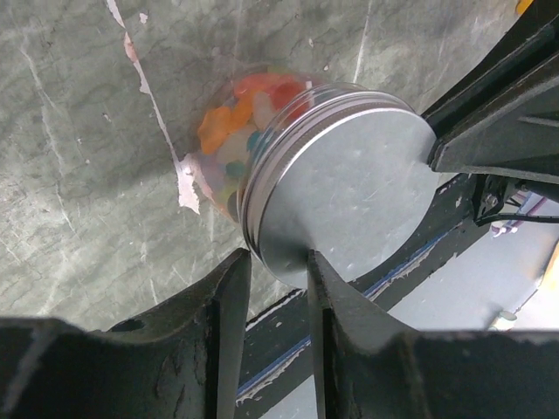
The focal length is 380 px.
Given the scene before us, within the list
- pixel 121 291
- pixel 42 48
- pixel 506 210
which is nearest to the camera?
pixel 42 48

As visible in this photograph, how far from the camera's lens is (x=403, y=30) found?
219mm

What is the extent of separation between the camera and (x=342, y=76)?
0.210 metres

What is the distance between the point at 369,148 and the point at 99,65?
0.103 metres

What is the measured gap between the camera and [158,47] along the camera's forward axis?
14.9cm

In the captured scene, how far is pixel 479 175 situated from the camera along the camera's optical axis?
36.6cm

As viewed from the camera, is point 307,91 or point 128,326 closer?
point 128,326

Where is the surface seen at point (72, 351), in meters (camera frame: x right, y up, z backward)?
(-0.019, -0.013, -0.036)

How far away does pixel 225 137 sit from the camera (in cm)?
15.7

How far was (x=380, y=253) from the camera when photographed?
0.541ft

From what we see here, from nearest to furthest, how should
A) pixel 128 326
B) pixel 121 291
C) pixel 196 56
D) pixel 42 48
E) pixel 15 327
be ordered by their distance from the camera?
pixel 15 327
pixel 128 326
pixel 42 48
pixel 196 56
pixel 121 291

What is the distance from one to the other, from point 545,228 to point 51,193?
72.9cm

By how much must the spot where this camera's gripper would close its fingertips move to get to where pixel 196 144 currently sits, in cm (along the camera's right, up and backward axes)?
(-3.8, 4.9, -2.8)

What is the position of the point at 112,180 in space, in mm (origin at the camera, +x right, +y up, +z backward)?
(-71, 12, -163)

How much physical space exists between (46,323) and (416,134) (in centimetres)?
12.7

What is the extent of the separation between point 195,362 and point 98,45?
12.2cm

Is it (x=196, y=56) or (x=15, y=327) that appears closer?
(x=15, y=327)

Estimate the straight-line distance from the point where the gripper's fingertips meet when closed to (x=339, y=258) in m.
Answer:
0.026

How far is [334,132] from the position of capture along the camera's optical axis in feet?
0.386

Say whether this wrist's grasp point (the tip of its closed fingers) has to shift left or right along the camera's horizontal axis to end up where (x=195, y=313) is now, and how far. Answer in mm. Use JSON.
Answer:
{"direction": "left", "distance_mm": 18}

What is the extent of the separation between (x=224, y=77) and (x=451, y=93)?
0.097m

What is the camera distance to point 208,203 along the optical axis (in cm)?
19.7

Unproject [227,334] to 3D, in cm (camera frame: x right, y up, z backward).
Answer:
(-1.3, -3.2, -9.5)

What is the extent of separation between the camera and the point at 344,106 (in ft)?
0.394

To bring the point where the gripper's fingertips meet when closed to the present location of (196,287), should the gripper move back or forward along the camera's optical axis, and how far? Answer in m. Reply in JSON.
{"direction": "back", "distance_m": 0.047}

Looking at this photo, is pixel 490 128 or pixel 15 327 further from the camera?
pixel 490 128

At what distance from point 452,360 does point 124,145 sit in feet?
0.508
